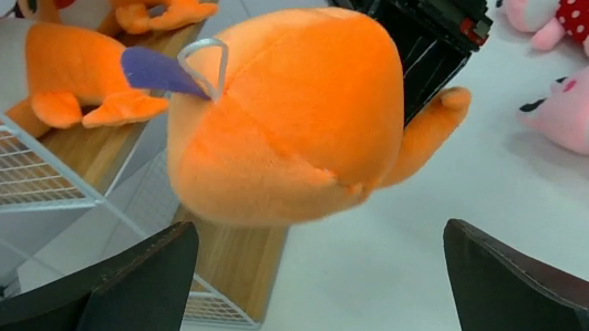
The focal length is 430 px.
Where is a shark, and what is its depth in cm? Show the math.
Pixel: (289, 114)
Edge pixels: (276, 12), (344, 209)
Apparent size = √((344 - 276)² + (209 - 12)²) = 208 px
Actual size ≈ 8.3 cm
Distance from the camera = focal length · actual size / apparent size = 430 · 8.3 / 208 = 17.2 cm
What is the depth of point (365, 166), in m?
0.174
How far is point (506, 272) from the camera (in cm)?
9.8
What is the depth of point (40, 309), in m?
0.075
